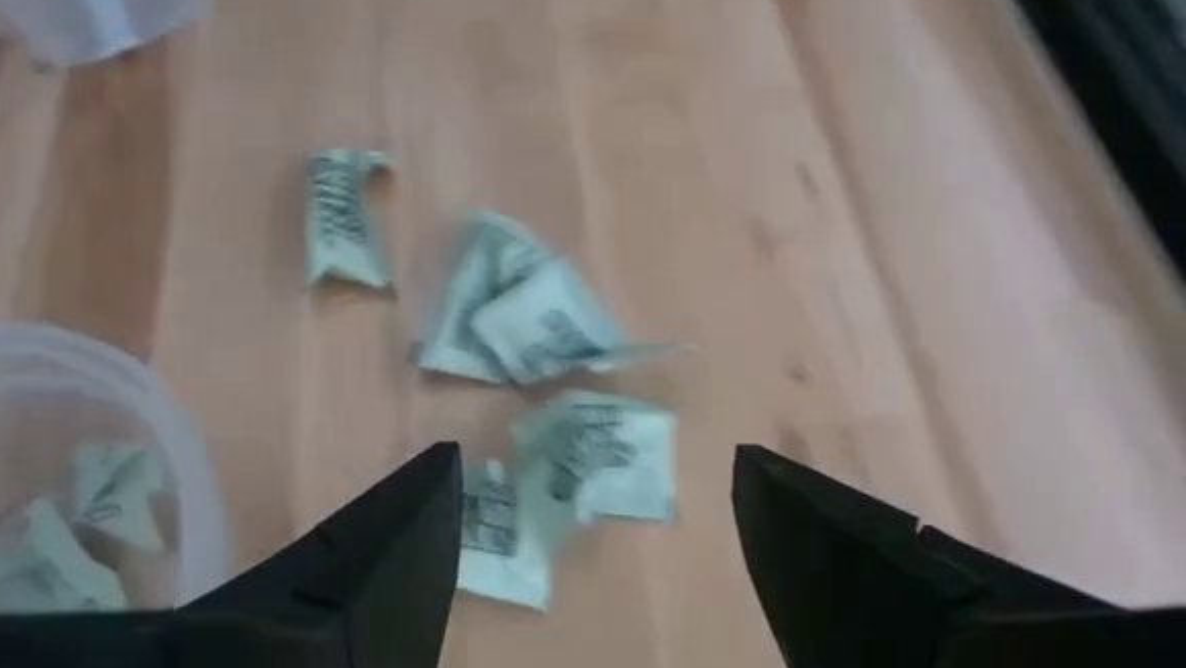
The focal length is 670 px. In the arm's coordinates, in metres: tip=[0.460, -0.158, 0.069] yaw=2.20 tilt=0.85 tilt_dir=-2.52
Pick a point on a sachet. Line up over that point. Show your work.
Sachet: at (595, 456)
Spot straight below the gripper: (578, 559)
Error right in the picture ≈ 0.005 m
Error up in the picture ≈ 0.026 m
Picture right, in the arm's axes = (cos(yaw), sin(yaw)) = (cos(2.20), sin(2.20)) = (-0.589, 0.808)
Picture up, in the arm's axes = (-sin(yaw), cos(yaw)) = (-0.808, -0.589)
Move = error right * picture right + error up * picture up = 0.005 * (-0.589, 0.808) + 0.026 * (-0.808, -0.589) = (-0.024, -0.011) m
Goal = tip + move = (0.460, -0.158) + (-0.024, -0.011) = (0.436, -0.169) m
Distance to move = sqrt((-0.024)^2 + (-0.011)^2) = 0.026 m
Lined up before moving (within 0.02 m)? 0.026 >= 0.02, so no
